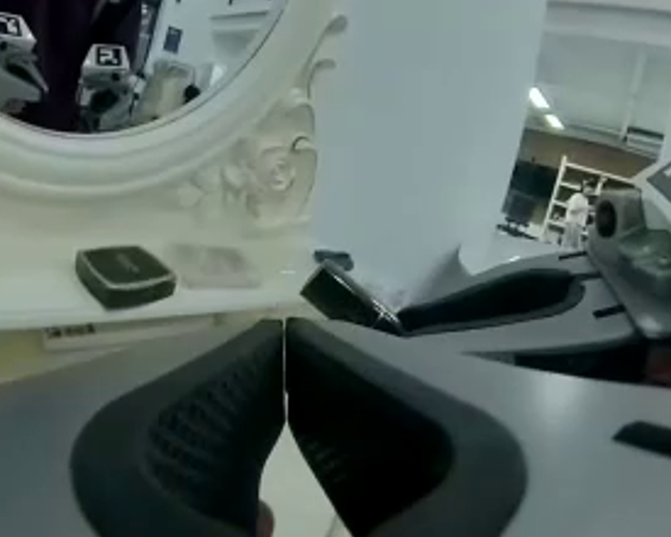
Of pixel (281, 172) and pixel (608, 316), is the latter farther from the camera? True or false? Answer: False
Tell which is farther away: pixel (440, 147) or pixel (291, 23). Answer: Pixel (440, 147)
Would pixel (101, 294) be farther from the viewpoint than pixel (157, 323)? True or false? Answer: False
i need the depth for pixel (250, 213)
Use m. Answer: About 0.464 meters
